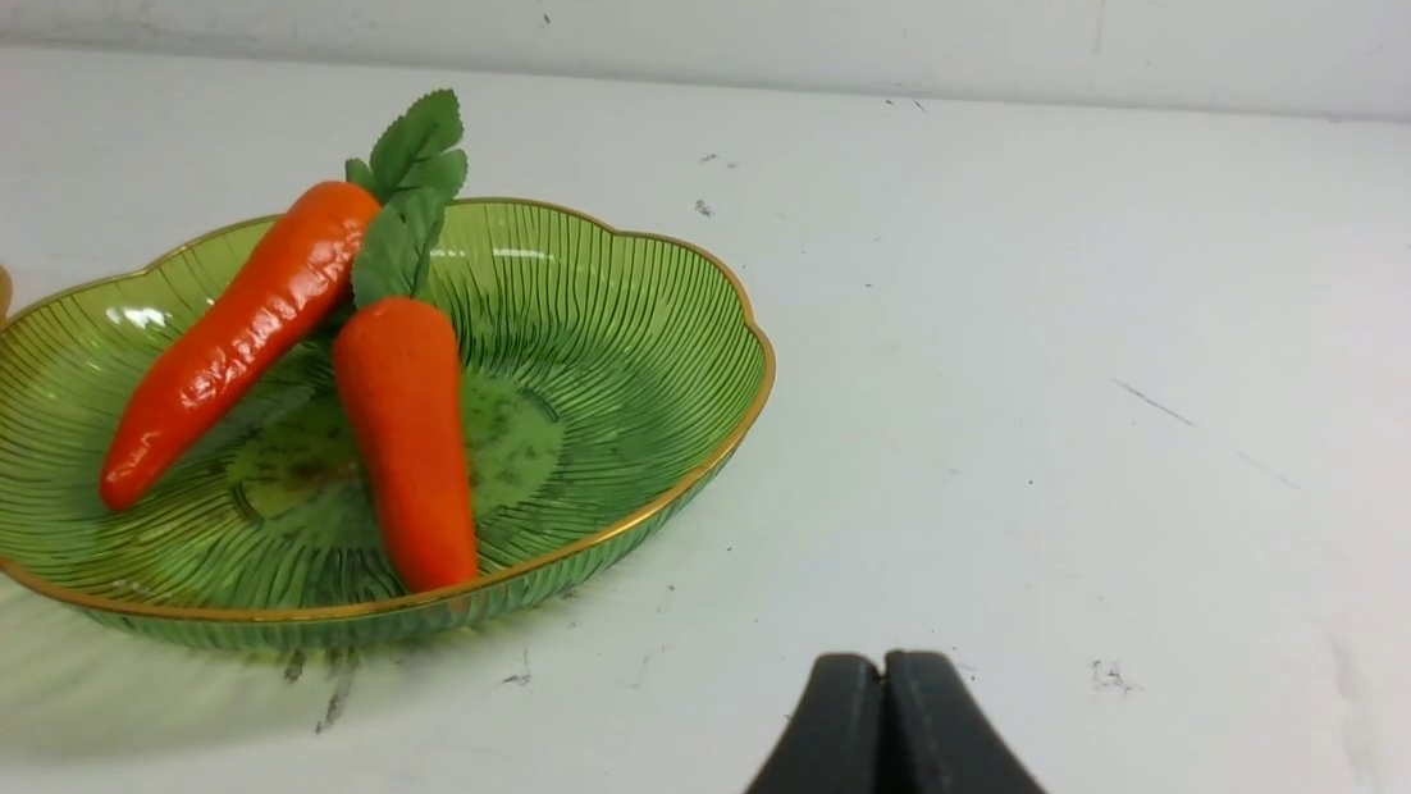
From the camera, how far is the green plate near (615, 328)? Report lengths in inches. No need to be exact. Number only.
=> 18
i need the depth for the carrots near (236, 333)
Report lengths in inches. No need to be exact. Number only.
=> 15
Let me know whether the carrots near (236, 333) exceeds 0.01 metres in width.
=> Yes.
